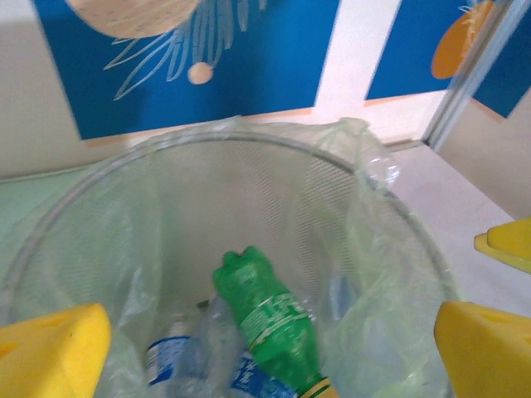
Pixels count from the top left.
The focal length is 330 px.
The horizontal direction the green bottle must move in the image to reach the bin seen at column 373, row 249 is right.
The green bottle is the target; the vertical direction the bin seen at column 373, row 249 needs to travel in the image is down.
